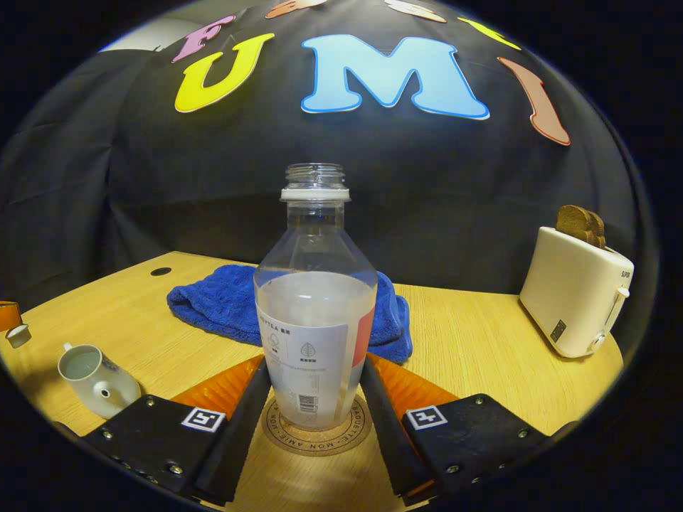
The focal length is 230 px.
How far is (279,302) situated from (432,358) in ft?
0.758

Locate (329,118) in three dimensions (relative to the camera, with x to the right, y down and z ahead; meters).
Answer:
(-0.013, -0.308, 0.373)

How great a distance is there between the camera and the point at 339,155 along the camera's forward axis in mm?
398

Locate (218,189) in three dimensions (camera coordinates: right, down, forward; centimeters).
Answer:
(-30.2, -19.3, 48.6)

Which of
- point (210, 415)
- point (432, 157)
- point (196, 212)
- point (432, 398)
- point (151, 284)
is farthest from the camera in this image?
point (196, 212)

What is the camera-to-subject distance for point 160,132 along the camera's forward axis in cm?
46.6

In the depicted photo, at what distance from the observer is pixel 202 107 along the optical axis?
40.1cm

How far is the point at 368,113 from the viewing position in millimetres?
353

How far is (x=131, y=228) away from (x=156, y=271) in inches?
14.80

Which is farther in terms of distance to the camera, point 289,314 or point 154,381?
point 154,381

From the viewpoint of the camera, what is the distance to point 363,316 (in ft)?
0.310

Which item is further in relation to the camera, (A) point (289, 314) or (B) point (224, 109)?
(B) point (224, 109)

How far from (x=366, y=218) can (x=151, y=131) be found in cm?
81.9

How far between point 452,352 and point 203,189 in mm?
655

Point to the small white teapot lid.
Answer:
[19, 333]

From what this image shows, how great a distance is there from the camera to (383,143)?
370 mm

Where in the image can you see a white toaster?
[575,292]

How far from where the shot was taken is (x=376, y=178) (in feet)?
1.304

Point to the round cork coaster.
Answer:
(284, 437)

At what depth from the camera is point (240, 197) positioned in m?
0.479

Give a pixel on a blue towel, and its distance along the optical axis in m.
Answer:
[225,301], 0.302 m
